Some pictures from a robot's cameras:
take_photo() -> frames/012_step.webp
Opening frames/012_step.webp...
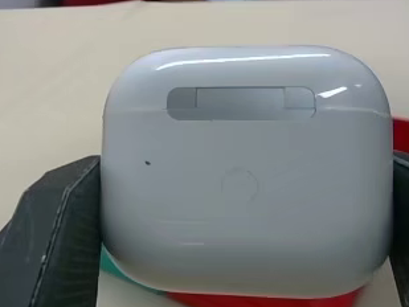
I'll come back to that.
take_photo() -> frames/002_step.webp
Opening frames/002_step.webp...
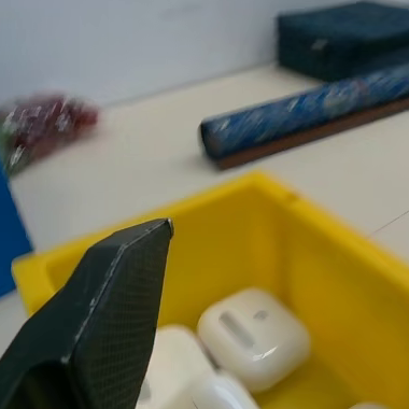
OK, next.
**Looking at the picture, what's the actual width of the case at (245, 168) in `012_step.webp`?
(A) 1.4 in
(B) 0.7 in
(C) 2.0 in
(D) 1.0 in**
(C)

